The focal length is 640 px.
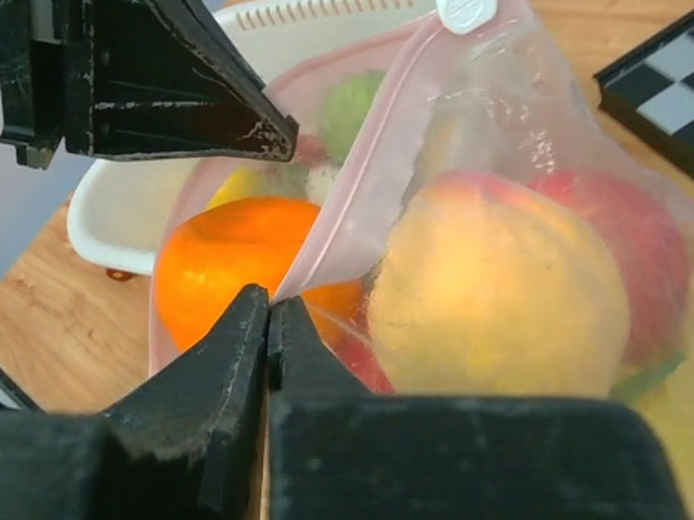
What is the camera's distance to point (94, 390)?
61.9 centimetres

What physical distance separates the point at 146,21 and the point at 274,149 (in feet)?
0.234

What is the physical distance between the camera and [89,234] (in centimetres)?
50.6

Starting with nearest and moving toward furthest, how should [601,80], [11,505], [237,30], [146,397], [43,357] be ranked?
[11,505], [146,397], [601,80], [237,30], [43,357]

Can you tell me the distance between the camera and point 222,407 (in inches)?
3.16

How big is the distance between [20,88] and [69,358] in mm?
528

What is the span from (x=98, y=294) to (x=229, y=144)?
0.510 metres

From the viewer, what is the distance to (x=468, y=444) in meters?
0.034

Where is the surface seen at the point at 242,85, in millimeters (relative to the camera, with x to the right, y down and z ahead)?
(-38, -63, 226)

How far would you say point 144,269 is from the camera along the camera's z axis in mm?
451

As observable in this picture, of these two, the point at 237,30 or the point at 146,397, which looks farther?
the point at 237,30

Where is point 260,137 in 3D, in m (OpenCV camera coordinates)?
(-0.034, -0.048, 0.245)

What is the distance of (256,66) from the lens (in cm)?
63.1

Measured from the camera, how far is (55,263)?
0.755 meters

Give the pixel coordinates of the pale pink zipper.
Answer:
(369, 176)

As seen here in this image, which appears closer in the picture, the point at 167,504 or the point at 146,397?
the point at 167,504

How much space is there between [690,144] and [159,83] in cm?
38.9

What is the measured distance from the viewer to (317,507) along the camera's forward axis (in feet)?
0.104
